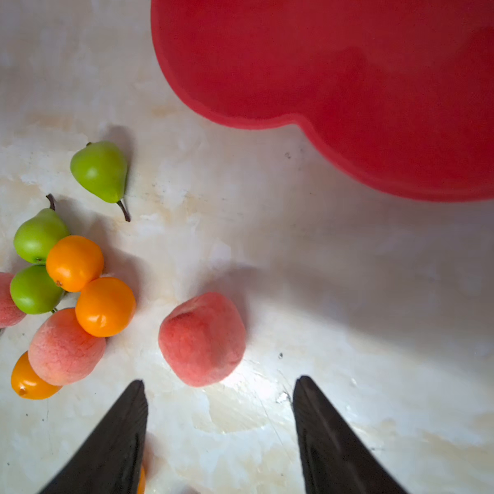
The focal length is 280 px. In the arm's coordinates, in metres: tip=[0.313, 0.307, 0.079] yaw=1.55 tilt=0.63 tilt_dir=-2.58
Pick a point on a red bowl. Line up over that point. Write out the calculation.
Red bowl: pixel (451, 62)
Spot straight below the gripper: (260, 338)
Offset right in the image ≈ 0.087 m
Offset up in the image ≈ 0.119 m
Image right, in the arm's axes = (cos(yaw), sin(yaw)) = (cos(1.55), sin(1.55)) = (0.021, 1.000)
Image up, in the arm's axes = (-sin(yaw), cos(yaw)) = (-1.000, 0.021)
Move = offset right * image right + offset up * image up = 0.087 * (0.021, 1.000) + 0.119 * (-1.000, 0.021) = (-0.117, 0.089) m
Target = tip + move = (0.313, 0.307) + (-0.117, 0.089) = (0.196, 0.396) m
Length of the move = sqrt((-0.117)^2 + 0.089^2) = 0.147 m
Already lined up (within 0.02 m)? 0.147 >= 0.02, so no
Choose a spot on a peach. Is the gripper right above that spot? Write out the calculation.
Peach: pixel (201, 332)
Spot straight below the gripper: (260, 338)
Offset right in the image ≈ -0.017 m
Offset up in the image ≈ 0.011 m
Image right, in the arm's axes = (cos(yaw), sin(yaw)) = (cos(1.55), sin(1.55)) = (0.021, 1.000)
Image up, in the arm's axes = (-sin(yaw), cos(yaw)) = (-1.000, 0.021)
Move = offset right * image right + offset up * image up = -0.017 * (0.021, 1.000) + 0.011 * (-1.000, 0.021) = (-0.011, -0.017) m
Target = tip + move = (0.313, 0.307) + (-0.011, -0.017) = (0.302, 0.290) m
Length of the move = sqrt((-0.011)^2 + (-0.017)^2) = 0.02025 m
Lined up (within 0.02 m)? 0.02025 >= 0.02, so no
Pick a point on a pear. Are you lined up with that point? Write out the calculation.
Pear: pixel (45, 229)
Spot straight below the gripper: (260, 338)
Offset right in the image ≈ -0.132 m
Offset up in the image ≈ 0.058 m
Image right, in the arm's axes = (cos(yaw), sin(yaw)) = (cos(1.55), sin(1.55)) = (0.021, 1.000)
Image up, in the arm's axes = (-sin(yaw), cos(yaw)) = (-1.000, 0.021)
Move = offset right * image right + offset up * image up = -0.132 * (0.021, 1.000) + 0.058 * (-1.000, 0.021) = (-0.061, -0.131) m
Target = tip + move = (0.313, 0.307) + (-0.061, -0.131) = (0.252, 0.176) m
Length of the move = sqrt((-0.061)^2 + (-0.131)^2) = 0.145 m
Lined up (within 0.02 m)? 0.145 >= 0.02, so no
